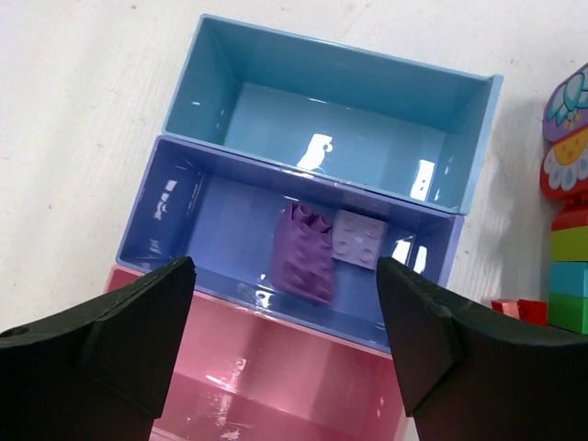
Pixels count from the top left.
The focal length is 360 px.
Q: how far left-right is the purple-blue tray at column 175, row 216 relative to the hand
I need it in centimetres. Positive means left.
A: 7.3
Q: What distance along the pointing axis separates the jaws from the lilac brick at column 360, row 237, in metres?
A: 0.059
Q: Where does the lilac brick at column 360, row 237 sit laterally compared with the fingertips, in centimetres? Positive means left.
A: -4.8
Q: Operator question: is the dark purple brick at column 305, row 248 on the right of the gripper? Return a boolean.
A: True
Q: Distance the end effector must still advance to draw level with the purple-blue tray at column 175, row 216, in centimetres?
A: 7.1
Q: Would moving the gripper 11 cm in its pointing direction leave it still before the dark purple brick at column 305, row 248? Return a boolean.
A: False
